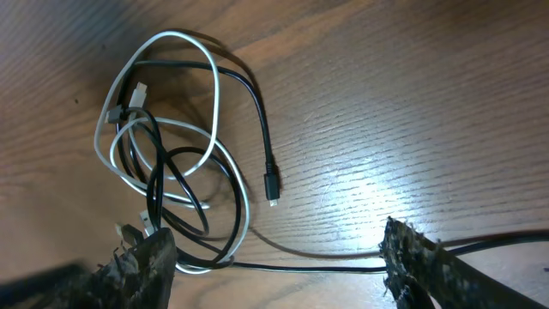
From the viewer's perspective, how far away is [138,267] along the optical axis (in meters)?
0.07

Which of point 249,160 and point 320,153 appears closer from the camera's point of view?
point 320,153

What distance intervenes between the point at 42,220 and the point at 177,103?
0.35 metres

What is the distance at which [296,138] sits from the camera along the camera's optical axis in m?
0.21

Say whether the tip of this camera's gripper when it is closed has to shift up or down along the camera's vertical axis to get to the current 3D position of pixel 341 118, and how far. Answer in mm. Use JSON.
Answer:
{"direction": "up", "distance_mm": 59}

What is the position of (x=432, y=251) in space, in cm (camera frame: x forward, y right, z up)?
(7.0, 4.1, -2.5)

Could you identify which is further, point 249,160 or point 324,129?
point 249,160

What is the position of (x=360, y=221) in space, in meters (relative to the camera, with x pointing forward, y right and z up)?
(0.213, 0.068, -0.053)

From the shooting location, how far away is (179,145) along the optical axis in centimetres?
25.5

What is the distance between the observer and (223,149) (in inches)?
9.19

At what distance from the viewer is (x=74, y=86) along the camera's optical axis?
281 millimetres

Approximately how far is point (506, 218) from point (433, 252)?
149mm

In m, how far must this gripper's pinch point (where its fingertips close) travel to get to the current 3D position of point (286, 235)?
0.16

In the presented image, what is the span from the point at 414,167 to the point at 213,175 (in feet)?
0.54

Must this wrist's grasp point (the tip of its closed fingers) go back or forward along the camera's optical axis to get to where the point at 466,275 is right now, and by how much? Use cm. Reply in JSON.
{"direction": "back", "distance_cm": 3.4}

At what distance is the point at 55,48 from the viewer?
271mm

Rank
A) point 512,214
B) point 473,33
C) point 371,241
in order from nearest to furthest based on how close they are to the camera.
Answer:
1. point 473,33
2. point 512,214
3. point 371,241

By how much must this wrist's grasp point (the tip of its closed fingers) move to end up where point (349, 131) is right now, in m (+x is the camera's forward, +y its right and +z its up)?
(0.096, 0.053, 0.049)

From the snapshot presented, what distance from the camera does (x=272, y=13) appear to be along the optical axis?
0.594ft

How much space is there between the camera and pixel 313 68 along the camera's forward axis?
18.4 centimetres

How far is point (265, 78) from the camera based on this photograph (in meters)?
0.20

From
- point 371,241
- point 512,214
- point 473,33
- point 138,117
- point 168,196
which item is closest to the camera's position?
point 473,33

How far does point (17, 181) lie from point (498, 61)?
1.843 ft

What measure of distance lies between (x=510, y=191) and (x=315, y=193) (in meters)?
0.12

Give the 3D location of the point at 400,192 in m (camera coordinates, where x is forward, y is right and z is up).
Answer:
(0.192, 0.089, -0.027)

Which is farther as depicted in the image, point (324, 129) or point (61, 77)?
point (61, 77)

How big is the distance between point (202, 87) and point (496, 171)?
20.9cm
